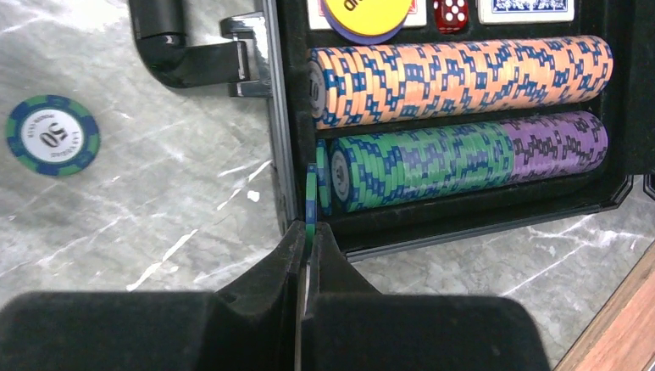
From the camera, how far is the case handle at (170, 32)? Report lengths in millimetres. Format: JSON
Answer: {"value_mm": 169}
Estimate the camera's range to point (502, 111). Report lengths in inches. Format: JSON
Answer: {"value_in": 8.5}
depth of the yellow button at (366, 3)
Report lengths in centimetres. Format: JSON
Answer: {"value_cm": 17.9}
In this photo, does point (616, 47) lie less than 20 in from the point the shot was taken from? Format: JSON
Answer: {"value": true}
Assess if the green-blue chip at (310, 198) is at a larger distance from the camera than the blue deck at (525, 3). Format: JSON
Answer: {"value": false}
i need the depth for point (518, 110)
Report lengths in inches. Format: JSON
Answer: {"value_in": 8.7}
